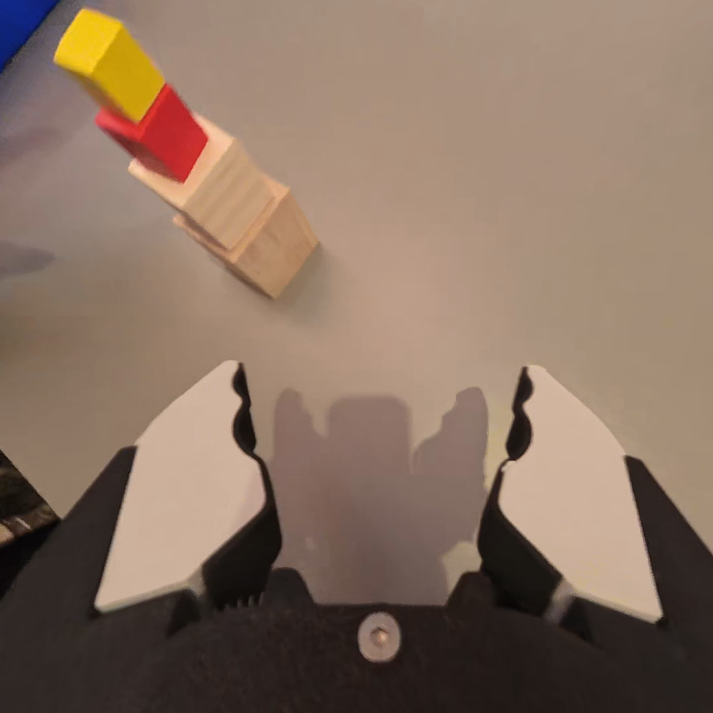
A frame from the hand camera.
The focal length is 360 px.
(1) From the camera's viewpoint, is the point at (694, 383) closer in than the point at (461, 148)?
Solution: yep
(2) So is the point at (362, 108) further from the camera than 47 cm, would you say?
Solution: nope
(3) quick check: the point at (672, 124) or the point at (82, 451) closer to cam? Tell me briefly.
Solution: Should be the point at (672, 124).
